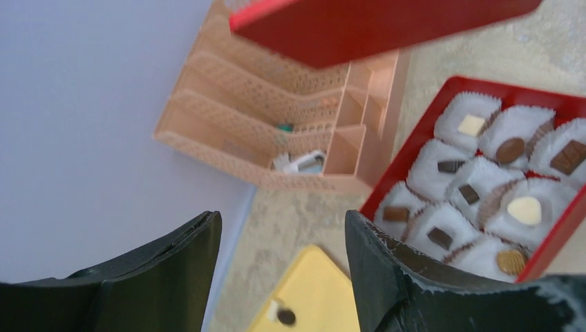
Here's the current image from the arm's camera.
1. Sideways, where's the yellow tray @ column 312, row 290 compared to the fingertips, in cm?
The TCP must translate sideways to align with the yellow tray @ column 312, row 290, by 3.2 cm right.
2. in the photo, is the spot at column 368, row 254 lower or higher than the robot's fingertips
The spot at column 368, row 254 is lower in the photo.
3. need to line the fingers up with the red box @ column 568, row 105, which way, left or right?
With the gripper as reference, the red box @ column 568, row 105 sits to the right.
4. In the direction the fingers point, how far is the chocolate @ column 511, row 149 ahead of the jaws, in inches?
In the pointing direction, the distance still to close between the jaws and the chocolate @ column 511, row 149 is 7.2 in.
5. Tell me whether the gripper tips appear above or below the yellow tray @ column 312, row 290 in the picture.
The gripper tips appear above the yellow tray @ column 312, row 290 in the picture.
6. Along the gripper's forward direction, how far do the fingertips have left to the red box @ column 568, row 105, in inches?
Measured along the approach axis, the fingertips are short of the red box @ column 568, row 105 by 7.4 in.
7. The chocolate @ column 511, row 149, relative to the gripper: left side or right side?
Horizontally, the chocolate @ column 511, row 149 is offset from the gripper to the right.
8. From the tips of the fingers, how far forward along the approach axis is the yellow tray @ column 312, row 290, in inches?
The axial distance from the jaws to the yellow tray @ column 312, row 290 is 4.1 in.
